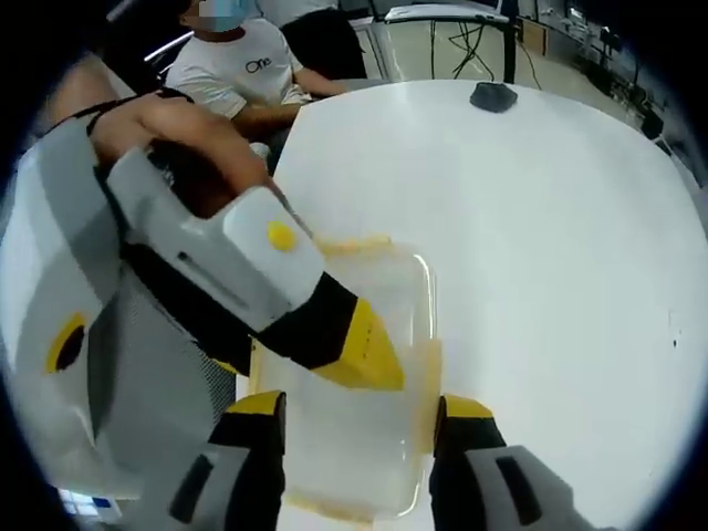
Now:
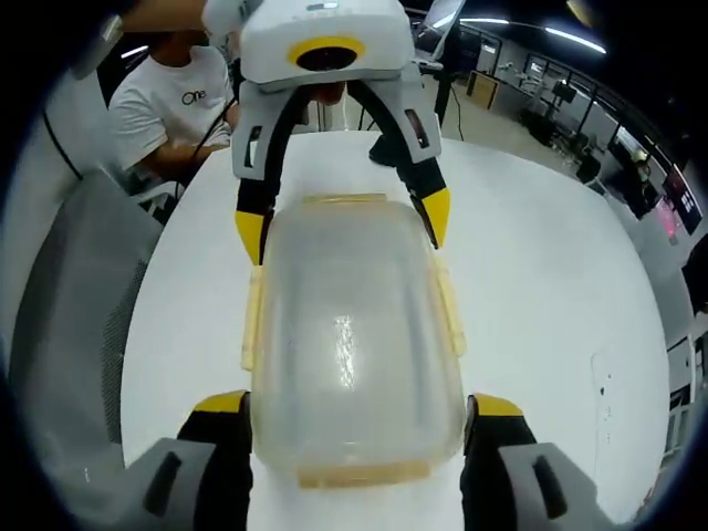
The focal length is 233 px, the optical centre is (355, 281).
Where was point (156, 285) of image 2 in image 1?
hidden
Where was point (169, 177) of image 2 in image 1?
[254, 138]
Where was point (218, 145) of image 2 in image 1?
[295, 104]
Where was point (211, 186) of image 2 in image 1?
[318, 134]
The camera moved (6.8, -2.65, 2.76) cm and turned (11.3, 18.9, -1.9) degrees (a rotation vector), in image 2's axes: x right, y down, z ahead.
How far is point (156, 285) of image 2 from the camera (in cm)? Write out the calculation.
Same point in image 1: hidden, so can't triangulate
Depth: about 20.7 cm
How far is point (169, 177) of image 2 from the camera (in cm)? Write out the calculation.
Same point in image 1: (254, 138)
Lens distortion: too large to triangulate
Depth: about 45.9 cm
